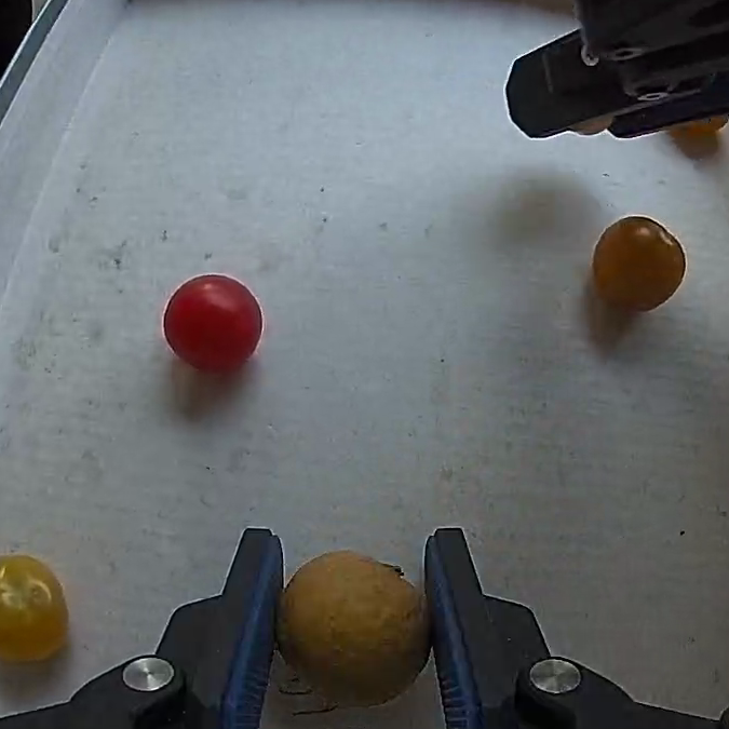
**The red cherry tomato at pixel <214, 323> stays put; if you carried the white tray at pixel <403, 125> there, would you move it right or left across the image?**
left

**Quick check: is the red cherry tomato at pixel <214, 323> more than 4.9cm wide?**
No.

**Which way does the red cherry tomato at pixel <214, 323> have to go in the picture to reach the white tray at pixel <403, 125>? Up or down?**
up

